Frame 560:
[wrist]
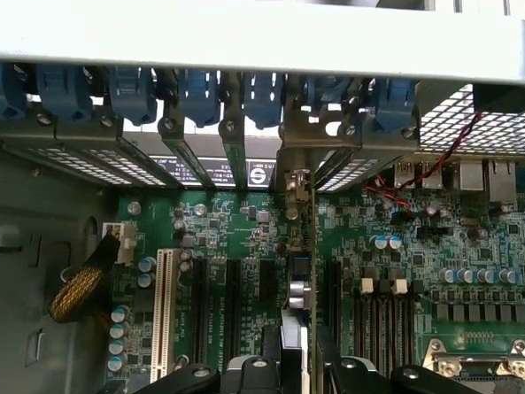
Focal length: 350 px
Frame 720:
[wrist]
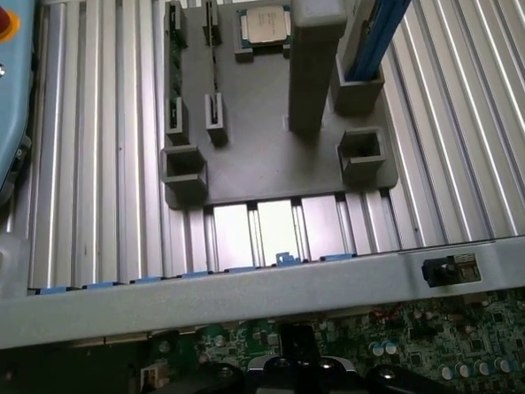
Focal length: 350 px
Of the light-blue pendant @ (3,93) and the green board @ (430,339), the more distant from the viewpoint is the light-blue pendant.
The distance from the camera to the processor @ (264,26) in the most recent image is 348 millimetres.
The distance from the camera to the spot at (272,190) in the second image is 312 millimetres.
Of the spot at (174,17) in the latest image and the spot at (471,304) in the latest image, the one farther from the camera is the spot at (174,17) in the latest image.
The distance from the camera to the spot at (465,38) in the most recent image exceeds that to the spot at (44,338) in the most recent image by 238 millimetres.
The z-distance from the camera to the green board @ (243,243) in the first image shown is 222 millimetres.
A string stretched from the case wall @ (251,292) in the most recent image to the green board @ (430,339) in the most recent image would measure 195 millimetres.
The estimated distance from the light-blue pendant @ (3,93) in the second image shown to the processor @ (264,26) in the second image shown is 250 millimetres.
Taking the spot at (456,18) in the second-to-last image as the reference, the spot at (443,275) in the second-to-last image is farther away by 139 millimetres.
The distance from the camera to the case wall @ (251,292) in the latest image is 121 millimetres.
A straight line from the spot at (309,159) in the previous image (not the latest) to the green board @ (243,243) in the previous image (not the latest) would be 101 millimetres long.
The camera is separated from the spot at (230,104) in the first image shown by 114 millimetres.
